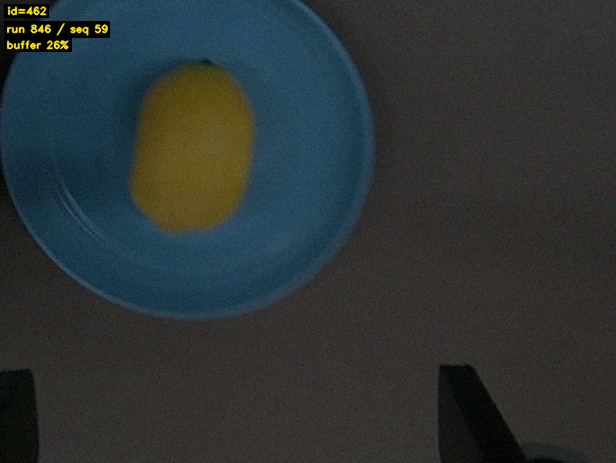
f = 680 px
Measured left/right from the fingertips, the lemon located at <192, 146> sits 30 mm left.
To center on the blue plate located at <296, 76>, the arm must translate right.
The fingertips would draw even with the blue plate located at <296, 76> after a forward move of 213 mm.
